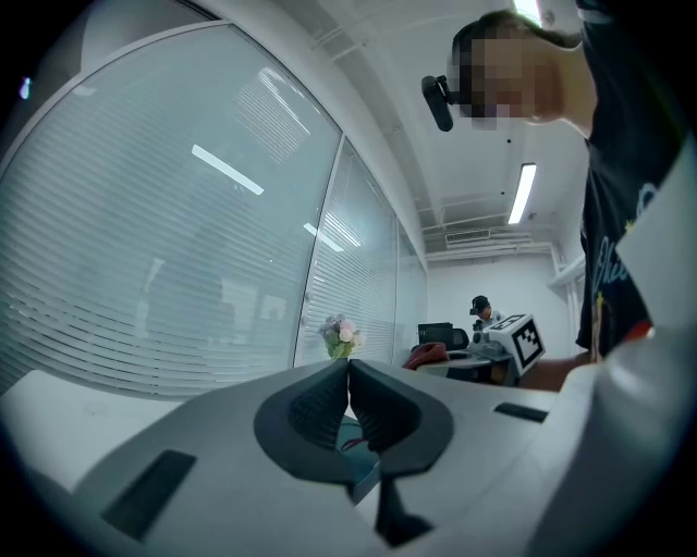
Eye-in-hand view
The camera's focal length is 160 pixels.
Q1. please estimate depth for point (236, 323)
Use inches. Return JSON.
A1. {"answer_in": 16.4}

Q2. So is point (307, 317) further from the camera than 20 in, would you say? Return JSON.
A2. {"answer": true}

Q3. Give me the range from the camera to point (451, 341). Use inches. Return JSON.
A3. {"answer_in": 44.5}

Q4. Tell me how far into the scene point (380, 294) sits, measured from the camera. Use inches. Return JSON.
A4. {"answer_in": 49.1}

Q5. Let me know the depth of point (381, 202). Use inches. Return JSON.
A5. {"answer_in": 56.3}

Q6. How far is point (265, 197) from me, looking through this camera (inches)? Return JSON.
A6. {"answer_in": 20.0}

